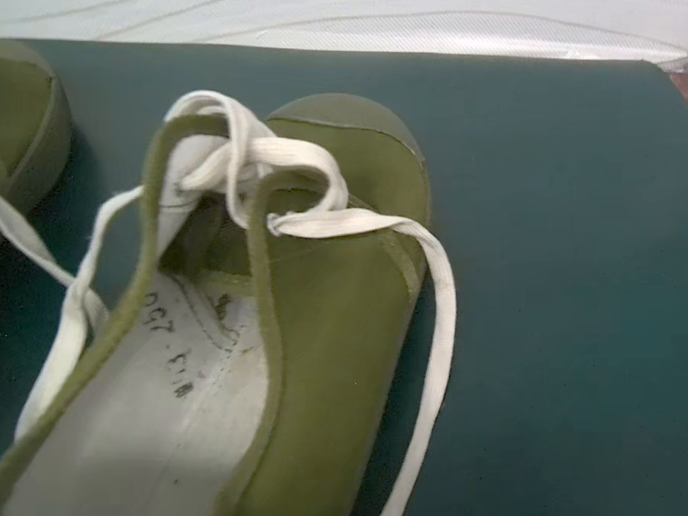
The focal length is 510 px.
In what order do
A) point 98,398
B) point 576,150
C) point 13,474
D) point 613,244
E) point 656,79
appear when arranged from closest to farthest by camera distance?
point 13,474 → point 98,398 → point 613,244 → point 576,150 → point 656,79

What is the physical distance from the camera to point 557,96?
41.1cm

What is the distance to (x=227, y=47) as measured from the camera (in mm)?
448

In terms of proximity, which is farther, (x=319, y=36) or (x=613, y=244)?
(x=319, y=36)

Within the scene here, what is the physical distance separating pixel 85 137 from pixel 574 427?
329 millimetres

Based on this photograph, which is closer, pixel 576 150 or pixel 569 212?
pixel 569 212

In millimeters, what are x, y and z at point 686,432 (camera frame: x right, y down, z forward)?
(155, 74, 202)

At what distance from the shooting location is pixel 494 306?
0.26 m

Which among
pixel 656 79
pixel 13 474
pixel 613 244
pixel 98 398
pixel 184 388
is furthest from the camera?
pixel 656 79

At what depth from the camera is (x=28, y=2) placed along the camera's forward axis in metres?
0.45

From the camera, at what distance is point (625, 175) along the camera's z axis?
1.093ft

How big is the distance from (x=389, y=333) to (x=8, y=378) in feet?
0.54

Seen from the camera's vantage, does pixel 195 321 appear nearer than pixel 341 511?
No

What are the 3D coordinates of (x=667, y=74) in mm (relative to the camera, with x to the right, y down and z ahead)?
(304, -163, 442)

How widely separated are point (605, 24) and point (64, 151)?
421 mm

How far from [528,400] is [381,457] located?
7.0cm

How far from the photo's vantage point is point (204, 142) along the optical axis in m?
0.20

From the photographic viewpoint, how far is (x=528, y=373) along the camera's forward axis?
0.751 feet

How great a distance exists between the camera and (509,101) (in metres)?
0.40

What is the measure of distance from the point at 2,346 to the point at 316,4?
31.8 cm

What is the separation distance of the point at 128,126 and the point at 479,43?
0.28 metres

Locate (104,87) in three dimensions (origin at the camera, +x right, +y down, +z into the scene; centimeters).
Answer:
(-15.7, -10.8, 40.8)

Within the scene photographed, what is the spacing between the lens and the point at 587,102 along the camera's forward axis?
1.330 feet
